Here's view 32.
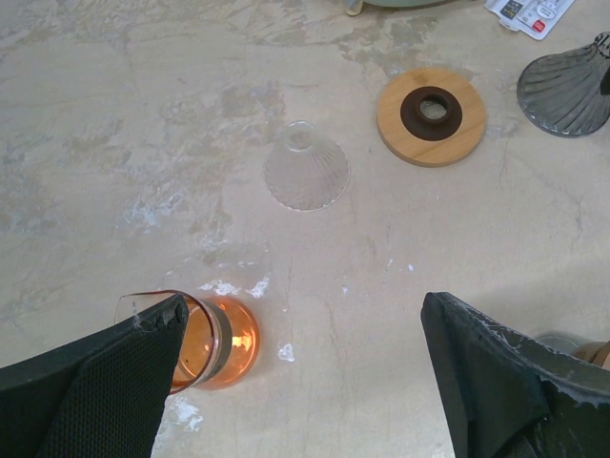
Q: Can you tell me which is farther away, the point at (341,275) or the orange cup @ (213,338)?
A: The point at (341,275) is deeper.
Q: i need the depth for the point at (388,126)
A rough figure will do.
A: About 45 cm from the camera.
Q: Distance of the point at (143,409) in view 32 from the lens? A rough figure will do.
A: It's about 12 cm away.
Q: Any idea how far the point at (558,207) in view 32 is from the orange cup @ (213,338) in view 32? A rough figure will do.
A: About 37 cm.
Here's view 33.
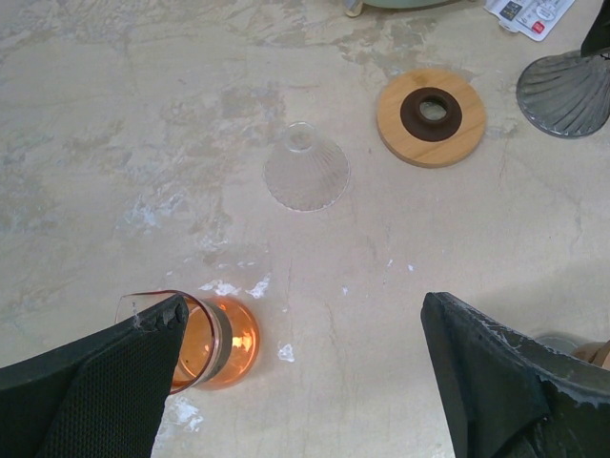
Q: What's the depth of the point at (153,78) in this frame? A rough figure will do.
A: Roughly 50 cm from the viewpoint.
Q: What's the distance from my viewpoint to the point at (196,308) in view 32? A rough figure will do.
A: I'd say 30 cm.
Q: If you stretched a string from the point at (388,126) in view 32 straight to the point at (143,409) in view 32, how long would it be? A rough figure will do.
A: About 39 cm, straight-line.
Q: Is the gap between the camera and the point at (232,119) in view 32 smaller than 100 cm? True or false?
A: True
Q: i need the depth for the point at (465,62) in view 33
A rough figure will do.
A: 48 cm or so.
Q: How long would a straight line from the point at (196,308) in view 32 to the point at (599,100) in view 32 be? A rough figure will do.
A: I get 47 cm.
